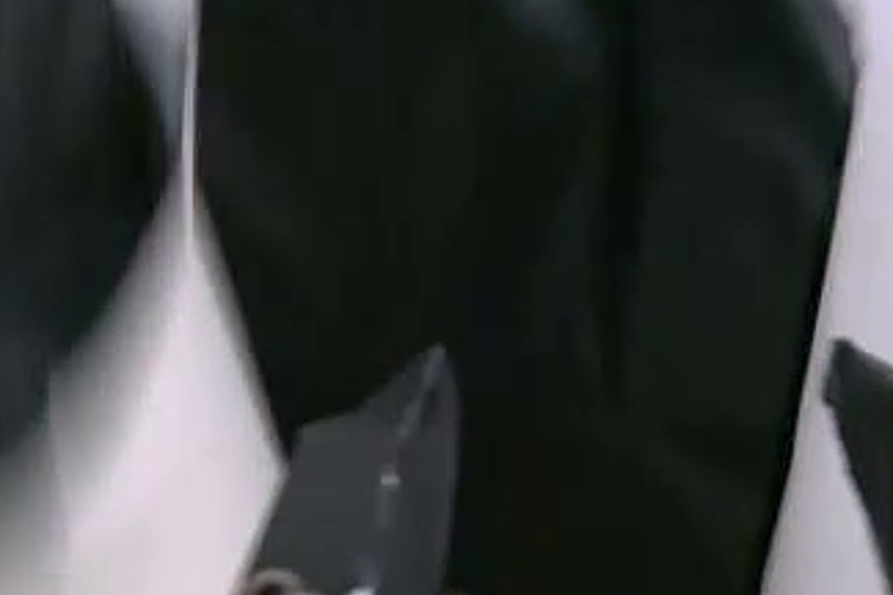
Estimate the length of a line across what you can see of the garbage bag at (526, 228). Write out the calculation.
Physical span ≈ 29.0 cm
Edges: (196, 173), (818, 277)
Span in the image = sqrt((818 - 196)^2 + (277 - 173)^2) = 631 px
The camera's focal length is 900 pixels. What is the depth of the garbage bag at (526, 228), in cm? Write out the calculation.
Distance = focal length * physical span / span in the image = 900 * 29.0 / 631 = 41.4 cm
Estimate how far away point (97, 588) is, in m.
0.57
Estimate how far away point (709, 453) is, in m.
0.39
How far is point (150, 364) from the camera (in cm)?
52.1
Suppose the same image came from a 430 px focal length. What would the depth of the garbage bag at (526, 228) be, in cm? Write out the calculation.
Distance = focal length * physical span / span in the image = 430 * 29.0 / 631 = 19.8 cm
